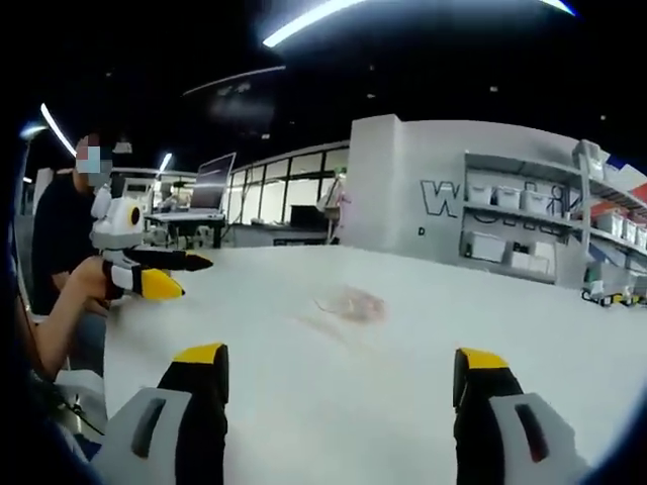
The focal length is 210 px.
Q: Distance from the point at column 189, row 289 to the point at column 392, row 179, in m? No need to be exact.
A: 3.0 m
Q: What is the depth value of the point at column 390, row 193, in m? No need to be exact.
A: 2.9 m
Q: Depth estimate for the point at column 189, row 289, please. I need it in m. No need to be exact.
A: 0.3 m
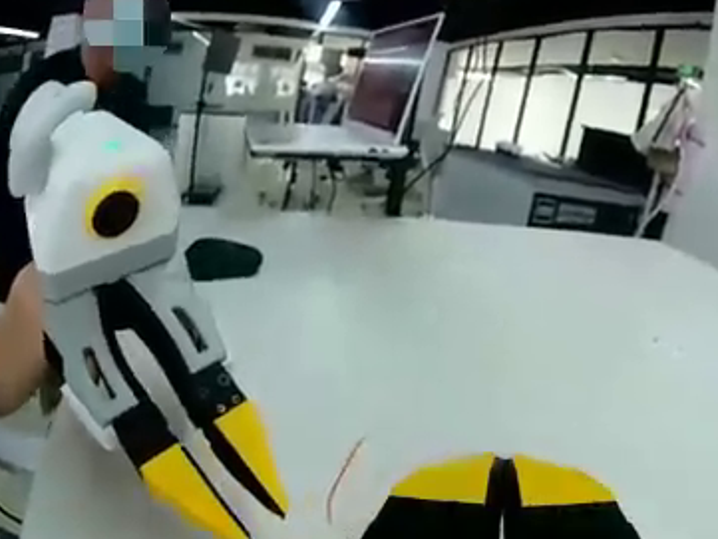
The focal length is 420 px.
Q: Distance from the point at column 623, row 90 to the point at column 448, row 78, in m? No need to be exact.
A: 2.5 m
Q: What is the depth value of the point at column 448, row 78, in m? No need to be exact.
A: 5.4 m
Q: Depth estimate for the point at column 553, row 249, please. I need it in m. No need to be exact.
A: 0.7 m
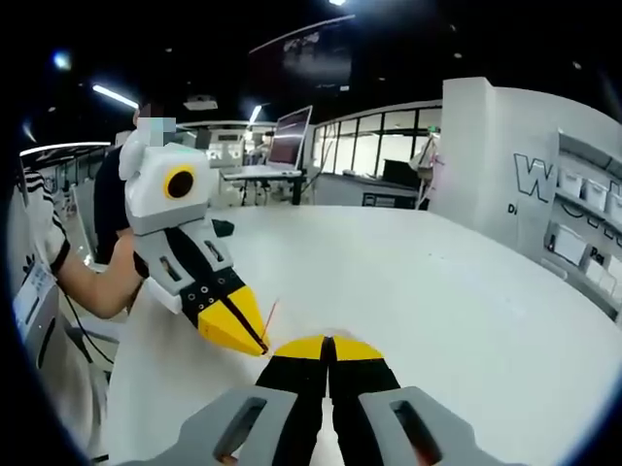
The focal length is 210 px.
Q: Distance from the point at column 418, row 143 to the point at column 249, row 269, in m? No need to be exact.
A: 4.4 m
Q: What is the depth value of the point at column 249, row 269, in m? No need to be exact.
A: 0.3 m
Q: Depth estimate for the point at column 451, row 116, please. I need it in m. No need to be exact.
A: 2.2 m
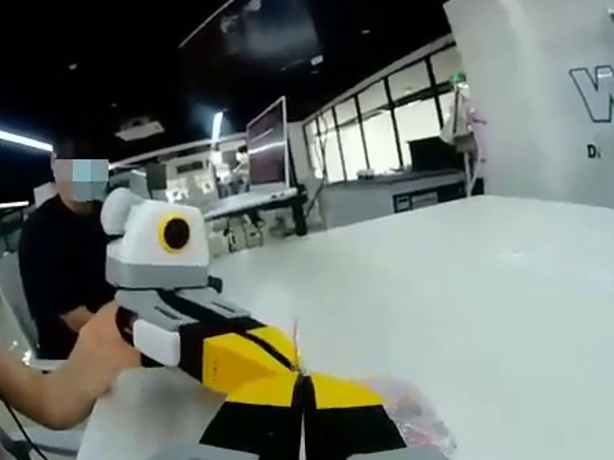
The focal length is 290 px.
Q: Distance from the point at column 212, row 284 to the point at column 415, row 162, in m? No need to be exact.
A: 4.1 m
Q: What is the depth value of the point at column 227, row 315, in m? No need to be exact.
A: 0.2 m
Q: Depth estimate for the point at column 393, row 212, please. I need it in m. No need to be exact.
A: 2.4 m
